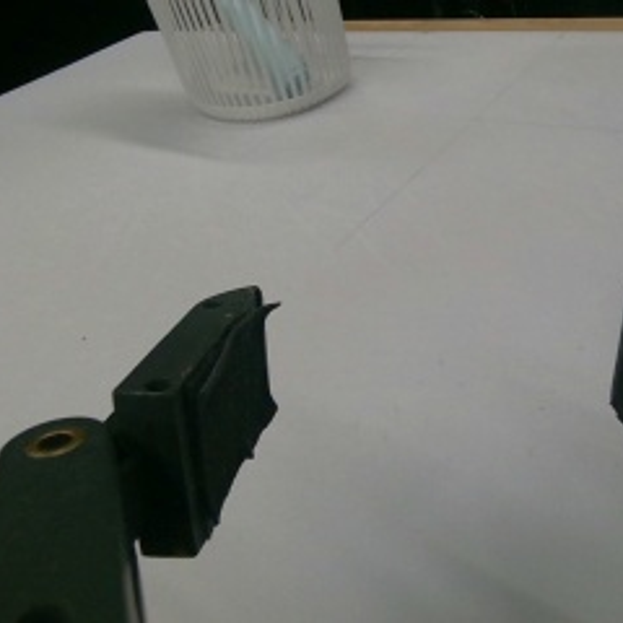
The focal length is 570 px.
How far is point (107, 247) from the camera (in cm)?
28.4
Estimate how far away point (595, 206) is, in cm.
24.2
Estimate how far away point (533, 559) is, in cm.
13.7
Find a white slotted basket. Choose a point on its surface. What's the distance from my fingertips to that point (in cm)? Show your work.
Where the fingertips would meet: pixel (440, 344), depth ~ 11.2 cm
White slotted basket: pixel (258, 50), depth ~ 34.5 cm
Ahead = object depth - fingertip depth = 34.5 - 11.2 = 23.3 cm
Right of the fingertips ~ -9.4 cm
Down from the fingertips ~ -16.7 cm
Distance = sqrt(ahead**2 + right**2 + down**2) = sqrt(23.3**2 + (-9.4)**2 + (-16.7)**2) = 30.2 cm
